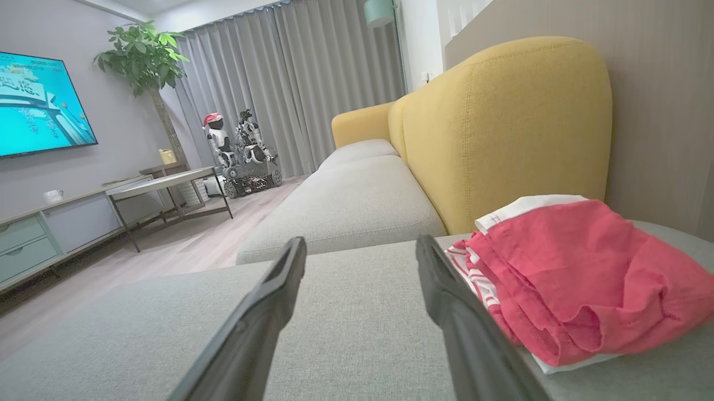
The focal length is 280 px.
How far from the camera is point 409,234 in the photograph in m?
0.656

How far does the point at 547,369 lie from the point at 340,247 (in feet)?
1.655

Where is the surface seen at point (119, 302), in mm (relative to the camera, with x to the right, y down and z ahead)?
(-440, 148, 493)

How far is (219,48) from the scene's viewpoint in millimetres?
3461

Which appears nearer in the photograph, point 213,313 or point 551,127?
point 213,313

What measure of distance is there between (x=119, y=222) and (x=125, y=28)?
90.53 inches

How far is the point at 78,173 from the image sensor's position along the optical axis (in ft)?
7.306

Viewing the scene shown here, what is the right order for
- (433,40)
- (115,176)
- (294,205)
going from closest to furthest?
1. (294,205)
2. (433,40)
3. (115,176)

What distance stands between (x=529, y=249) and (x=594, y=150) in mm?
437

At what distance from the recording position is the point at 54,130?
6.717ft

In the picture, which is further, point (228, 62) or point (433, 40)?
point (228, 62)

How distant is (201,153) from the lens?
151.93 inches

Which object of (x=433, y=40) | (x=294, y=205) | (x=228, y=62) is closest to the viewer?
(x=294, y=205)

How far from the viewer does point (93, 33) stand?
2500mm

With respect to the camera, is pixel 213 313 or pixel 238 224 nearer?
pixel 213 313

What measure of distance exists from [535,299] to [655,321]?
7.7 centimetres

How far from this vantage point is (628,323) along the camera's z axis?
0.623 feet

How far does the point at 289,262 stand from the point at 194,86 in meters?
4.523

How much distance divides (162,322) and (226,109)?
13.174ft

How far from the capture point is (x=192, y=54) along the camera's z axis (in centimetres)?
349.8

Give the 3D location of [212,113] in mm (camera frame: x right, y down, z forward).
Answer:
(-1985, -1496, 3719)

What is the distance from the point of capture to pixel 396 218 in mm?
687

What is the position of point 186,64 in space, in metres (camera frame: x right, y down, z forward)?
(-2.246, -2.077, 3.533)
